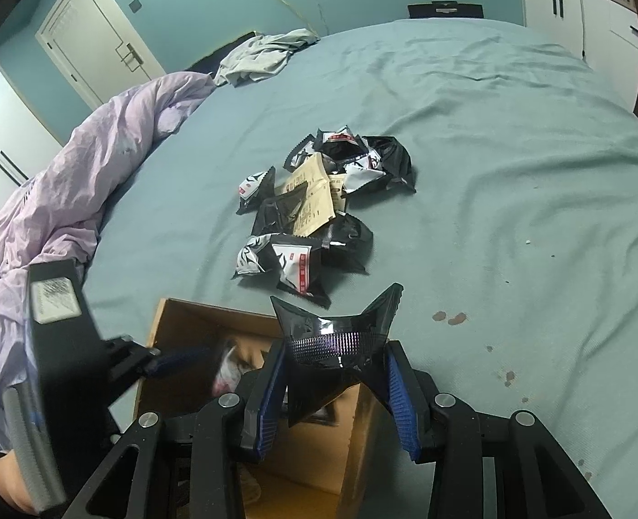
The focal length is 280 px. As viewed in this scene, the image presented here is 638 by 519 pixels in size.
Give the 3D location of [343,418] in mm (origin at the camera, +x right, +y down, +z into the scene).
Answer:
(17, 120, 186)

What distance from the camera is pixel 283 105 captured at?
0.459 metres

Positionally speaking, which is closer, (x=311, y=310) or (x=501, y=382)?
(x=501, y=382)

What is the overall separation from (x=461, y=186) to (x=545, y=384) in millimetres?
197

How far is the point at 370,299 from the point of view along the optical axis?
22.5 centimetres

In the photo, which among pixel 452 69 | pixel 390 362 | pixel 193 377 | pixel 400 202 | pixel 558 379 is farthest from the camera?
pixel 452 69

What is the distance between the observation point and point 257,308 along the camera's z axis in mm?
259

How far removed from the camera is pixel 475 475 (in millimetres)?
42

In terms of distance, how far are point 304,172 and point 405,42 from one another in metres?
0.498

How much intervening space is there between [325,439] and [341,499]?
0.082 meters

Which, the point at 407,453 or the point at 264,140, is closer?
the point at 407,453

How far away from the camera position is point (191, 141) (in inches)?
21.18

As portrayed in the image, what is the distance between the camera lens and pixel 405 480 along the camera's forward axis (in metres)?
0.146

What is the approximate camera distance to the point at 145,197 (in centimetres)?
48.9

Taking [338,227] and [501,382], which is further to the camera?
[338,227]

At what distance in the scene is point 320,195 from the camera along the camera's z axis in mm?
264

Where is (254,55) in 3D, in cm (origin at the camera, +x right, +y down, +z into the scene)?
(-18.7, -57.0, 61.6)

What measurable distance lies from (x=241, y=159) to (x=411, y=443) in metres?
0.423

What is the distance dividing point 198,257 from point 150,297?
0.307ft

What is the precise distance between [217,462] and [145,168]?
28.76 inches

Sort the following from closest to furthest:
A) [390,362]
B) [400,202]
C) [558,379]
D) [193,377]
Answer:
[390,362], [558,379], [193,377], [400,202]

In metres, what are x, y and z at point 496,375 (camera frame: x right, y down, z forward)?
(0.128, 0.082, 0.160)

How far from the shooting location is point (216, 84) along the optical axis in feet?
2.414
